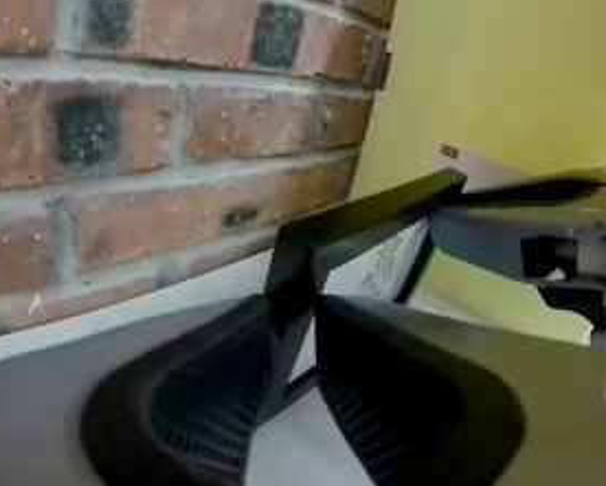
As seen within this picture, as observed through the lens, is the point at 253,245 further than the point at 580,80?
Yes

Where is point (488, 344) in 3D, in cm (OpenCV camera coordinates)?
(4.2, 2.5, 7.5)

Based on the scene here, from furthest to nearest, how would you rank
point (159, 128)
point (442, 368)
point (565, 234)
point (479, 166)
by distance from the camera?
point (479, 166) → point (159, 128) → point (565, 234) → point (442, 368)

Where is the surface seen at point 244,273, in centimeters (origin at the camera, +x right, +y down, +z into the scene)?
(-4.7, 2.6, 27.5)

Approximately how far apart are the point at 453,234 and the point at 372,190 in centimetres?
15.1

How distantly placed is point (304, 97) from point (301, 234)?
0.503 feet

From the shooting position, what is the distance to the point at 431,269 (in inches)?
10.97

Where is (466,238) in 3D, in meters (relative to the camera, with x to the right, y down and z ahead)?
(0.082, 0.001, 0.163)

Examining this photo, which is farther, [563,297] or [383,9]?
[383,9]

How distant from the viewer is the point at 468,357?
0.071 m

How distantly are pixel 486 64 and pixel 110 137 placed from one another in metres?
0.251

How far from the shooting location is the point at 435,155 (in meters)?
0.253

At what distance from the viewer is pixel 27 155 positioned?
0.378ft

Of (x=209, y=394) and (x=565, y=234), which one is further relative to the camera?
(x=565, y=234)

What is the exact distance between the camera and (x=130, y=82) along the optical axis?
131 millimetres

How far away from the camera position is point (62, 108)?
116 millimetres

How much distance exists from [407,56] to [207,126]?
0.183 m

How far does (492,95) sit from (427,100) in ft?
0.177

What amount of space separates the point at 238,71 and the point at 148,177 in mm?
80

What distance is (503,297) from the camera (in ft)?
0.821

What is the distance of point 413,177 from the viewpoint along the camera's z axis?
0.275 m

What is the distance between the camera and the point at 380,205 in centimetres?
13.0

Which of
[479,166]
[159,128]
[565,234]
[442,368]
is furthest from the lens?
[479,166]
